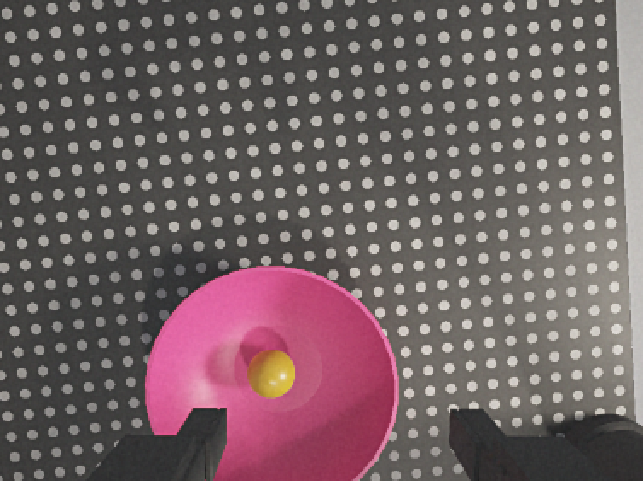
What does the arm have to do, in the gripper's frame, to bring its fingertips to the bowl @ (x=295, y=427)?
a) 24 millimeters to the right, 110 millimeters up, 215 millimeters forward
b) 24 millimeters to the left, 110 millimeters up, 215 millimeters forward
c) 24 millimeters to the right, 110 millimeters down, 215 millimeters forward
d) 24 millimeters to the left, 110 millimeters down, 215 millimeters forward
d) 24 millimeters to the left, 110 millimeters down, 215 millimeters forward
In the direction the gripper is pointing, how far off is the ball?
a) 114 millimeters
b) 182 millimeters
c) 289 millimeters
d) 72 millimeters
b) 182 millimeters
How far across, left or right, is the ball from the jaws?
a) 42 millimeters to the left
b) 42 millimeters to the right
a) 42 millimeters to the left
